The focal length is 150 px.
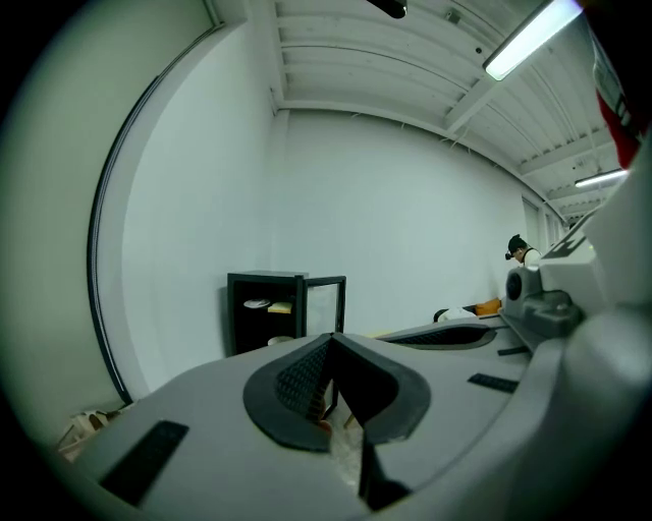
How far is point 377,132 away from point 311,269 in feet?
5.338

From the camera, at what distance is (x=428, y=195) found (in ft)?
4.543

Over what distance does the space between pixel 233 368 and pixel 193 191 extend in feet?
2.525

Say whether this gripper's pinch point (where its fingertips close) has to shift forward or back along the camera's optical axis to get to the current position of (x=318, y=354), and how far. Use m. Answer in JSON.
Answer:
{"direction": "back", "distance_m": 0.022}

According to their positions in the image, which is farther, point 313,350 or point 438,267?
point 438,267

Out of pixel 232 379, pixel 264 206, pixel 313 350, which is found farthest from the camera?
pixel 264 206

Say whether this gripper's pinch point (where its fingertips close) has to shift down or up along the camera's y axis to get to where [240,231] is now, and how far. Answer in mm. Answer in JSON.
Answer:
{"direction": "up", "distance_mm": 239}

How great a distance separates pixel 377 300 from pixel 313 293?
791 millimetres

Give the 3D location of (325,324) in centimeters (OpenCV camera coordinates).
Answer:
(-2.5, 40.2, 89.5)

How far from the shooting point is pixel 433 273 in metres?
1.370

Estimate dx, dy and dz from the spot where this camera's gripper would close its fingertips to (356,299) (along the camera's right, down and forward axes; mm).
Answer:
(224, 310, 1202)

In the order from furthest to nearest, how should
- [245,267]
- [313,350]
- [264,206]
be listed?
[264,206]
[245,267]
[313,350]

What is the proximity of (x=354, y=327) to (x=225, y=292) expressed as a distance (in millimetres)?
1064

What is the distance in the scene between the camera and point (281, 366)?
63 millimetres

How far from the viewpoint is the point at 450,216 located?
139.9cm

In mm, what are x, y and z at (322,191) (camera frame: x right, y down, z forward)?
(-64, -596, 1313)

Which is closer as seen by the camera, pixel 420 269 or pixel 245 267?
pixel 245 267

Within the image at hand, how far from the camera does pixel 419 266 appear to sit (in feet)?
4.462

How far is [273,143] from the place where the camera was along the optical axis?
1.268 m

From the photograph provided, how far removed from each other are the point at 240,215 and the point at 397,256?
1328mm

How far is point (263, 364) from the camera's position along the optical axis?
0.065m

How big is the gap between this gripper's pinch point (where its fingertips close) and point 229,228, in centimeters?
97.5

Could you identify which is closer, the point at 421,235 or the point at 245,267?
the point at 245,267

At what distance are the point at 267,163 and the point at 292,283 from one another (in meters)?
1.229

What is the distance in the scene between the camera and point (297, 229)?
128.2 cm

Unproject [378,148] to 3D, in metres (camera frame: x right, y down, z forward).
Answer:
(0.509, -1.154, 1.368)

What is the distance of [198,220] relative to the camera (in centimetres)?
55.6
